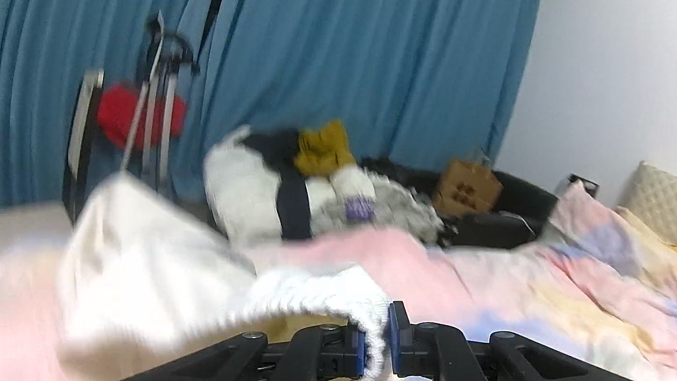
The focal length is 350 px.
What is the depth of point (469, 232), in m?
1.305
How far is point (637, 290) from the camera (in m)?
0.802
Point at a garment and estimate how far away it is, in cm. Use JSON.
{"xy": [323, 151], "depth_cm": 129.8}
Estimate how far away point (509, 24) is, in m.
1.640
